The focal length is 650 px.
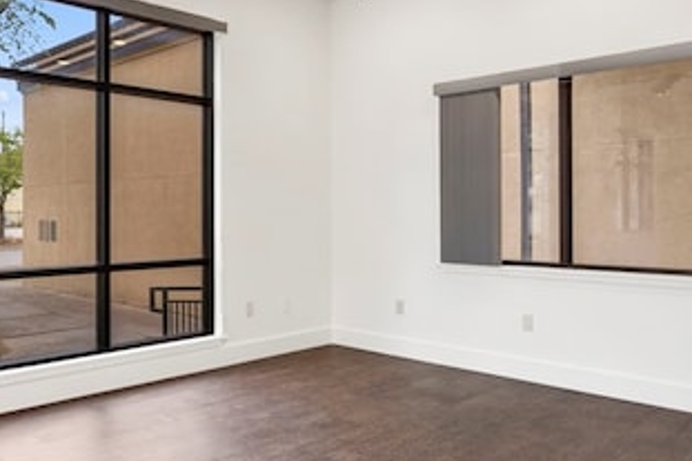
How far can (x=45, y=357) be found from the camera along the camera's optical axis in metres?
4.31

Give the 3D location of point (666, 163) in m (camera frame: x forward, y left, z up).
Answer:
(4.68, -2.16, 0.46)

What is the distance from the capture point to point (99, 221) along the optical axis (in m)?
4.62

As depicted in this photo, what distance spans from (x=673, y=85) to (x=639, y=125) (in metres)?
0.33

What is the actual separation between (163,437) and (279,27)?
3.75 meters

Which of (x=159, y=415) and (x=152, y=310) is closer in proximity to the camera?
(x=159, y=415)

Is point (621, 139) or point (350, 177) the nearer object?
point (621, 139)

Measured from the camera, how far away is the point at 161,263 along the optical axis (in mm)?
5073

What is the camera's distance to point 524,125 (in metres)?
5.28

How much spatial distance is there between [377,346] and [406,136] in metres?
1.91

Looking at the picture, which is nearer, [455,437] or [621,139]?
[455,437]

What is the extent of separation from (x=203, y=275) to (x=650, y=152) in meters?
3.48

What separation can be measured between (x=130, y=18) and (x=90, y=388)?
2.75 meters

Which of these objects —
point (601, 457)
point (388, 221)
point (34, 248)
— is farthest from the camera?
point (388, 221)

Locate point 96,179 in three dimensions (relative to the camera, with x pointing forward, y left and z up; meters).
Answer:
(4.60, 1.84, 0.38)

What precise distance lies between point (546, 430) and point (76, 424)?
282 centimetres

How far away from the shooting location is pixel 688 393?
4.45m

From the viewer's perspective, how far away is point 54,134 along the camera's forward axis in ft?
14.4

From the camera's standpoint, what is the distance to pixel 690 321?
176 inches

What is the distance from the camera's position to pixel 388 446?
367 centimetres

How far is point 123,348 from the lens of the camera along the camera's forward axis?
15.5 feet

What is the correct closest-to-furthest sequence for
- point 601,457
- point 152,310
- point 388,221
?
point 601,457
point 152,310
point 388,221

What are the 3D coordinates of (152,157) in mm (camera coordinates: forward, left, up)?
(5053, 1559, 587)
